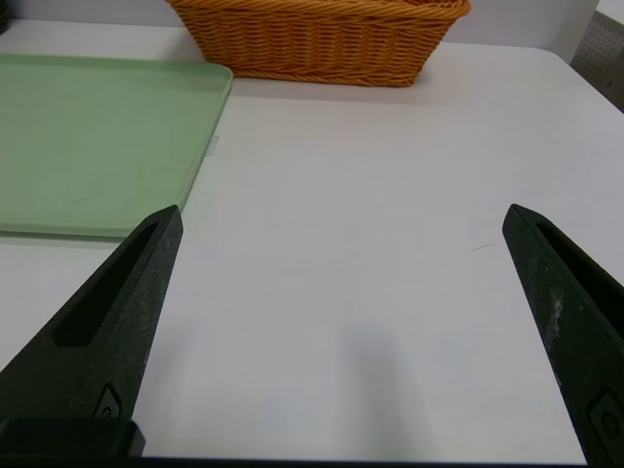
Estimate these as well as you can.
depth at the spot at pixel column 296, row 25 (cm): 39.4
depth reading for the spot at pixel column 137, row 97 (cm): 39.8
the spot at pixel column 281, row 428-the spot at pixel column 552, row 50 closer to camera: spot at pixel column 281, row 428
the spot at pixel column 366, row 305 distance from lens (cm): 22.8
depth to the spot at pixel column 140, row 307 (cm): 8.8
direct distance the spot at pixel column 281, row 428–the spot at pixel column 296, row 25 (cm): 35.2
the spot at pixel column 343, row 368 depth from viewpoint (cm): 20.0
